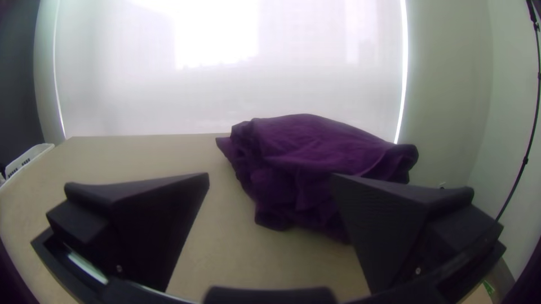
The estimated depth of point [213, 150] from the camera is 0.458 m.
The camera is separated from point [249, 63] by 0.613 m.
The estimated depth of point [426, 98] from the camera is 0.562 m.
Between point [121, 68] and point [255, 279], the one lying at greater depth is point [121, 68].
